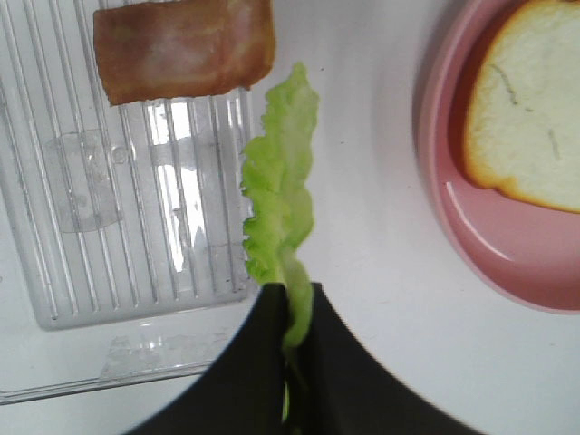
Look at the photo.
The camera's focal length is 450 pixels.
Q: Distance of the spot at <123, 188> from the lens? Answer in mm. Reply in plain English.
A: The camera sees the spot at <123, 188> at a depth of 235 mm.
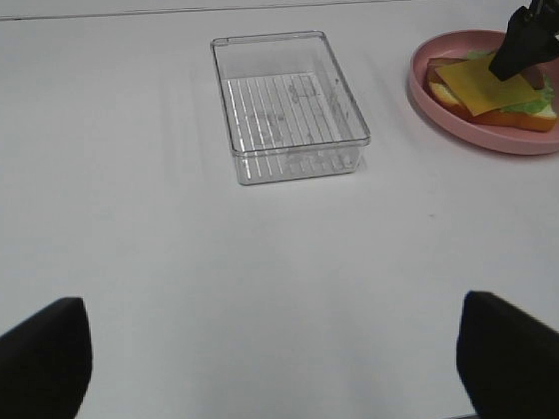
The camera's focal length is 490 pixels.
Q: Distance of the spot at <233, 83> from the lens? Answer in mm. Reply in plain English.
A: The camera sees the spot at <233, 83> at a depth of 587 mm.
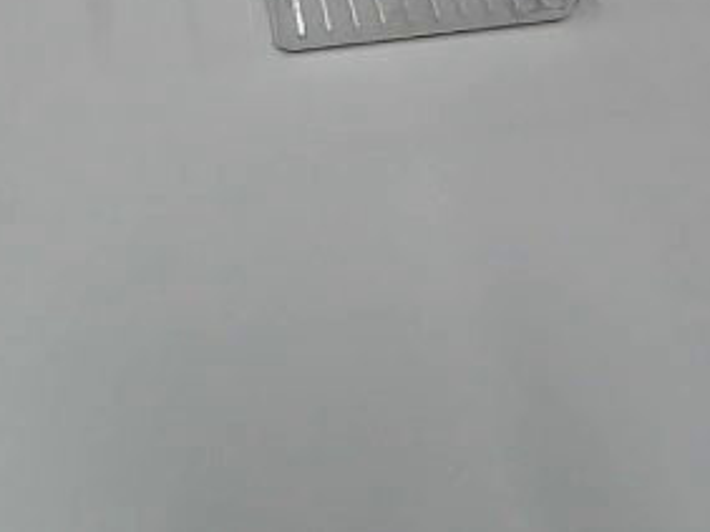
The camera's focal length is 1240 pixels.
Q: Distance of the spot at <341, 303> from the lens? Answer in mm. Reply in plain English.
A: The camera sees the spot at <341, 303> at a depth of 418 mm.
